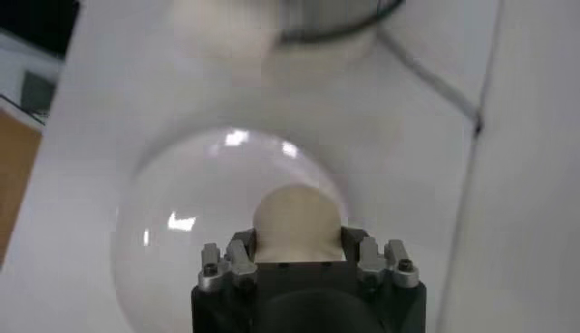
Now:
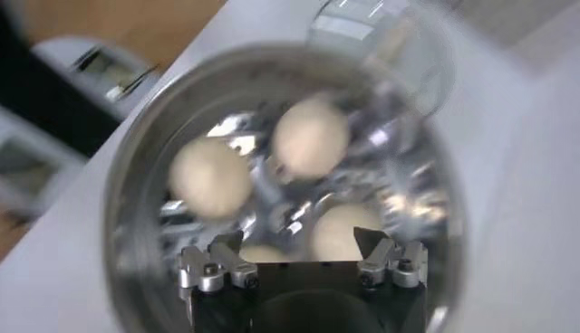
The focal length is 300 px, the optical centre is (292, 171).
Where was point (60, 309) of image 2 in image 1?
[122, 108]
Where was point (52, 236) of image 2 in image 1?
[87, 52]
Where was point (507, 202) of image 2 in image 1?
out of view
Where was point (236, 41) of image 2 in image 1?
out of view
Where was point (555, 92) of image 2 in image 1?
out of view
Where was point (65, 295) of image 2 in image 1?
[122, 97]
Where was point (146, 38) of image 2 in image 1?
out of view
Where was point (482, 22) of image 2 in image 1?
out of view
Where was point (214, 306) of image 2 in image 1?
on the gripper
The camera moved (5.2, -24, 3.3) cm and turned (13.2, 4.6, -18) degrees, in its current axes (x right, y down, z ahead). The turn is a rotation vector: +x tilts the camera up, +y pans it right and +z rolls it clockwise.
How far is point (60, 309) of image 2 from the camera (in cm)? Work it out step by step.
Match in image 1: (122, 108)
Lens distortion: small
Without the rotation = (122, 108) rotated by (-13.2, -4.6, 18) degrees = (115, 123)
Shift in y = 123 - 309 = -186 px
Pixels from centre = 123 - 171 = -48 px
Depth = (focal length · move down - pixels from centre · move ahead) / shift = (300 · (-24) - (-48) · 3.3) / (-186) = (-7200 - (-158.4)) / (-186) = -7041.6 / (-186) = 37.9 cm
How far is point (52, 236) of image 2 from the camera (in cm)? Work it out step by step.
Match in image 1: (87, 52)
Lens distortion: small
Without the rotation = (87, 52) rotated by (-13.2, -4.6, 18) degrees = (105, 64)
Shift in y = 64 - 236 = -172 px
Pixels from centre = 64 - 171 = -107 px
Depth = (focal length · move down - pixels from centre · move ahead) / shift = (300 · (-24) - (-107) · 3.3) / (-172) = (-7200 - (-353.1)) / (-172) = -6846.9 / (-172) = 39.8 cm
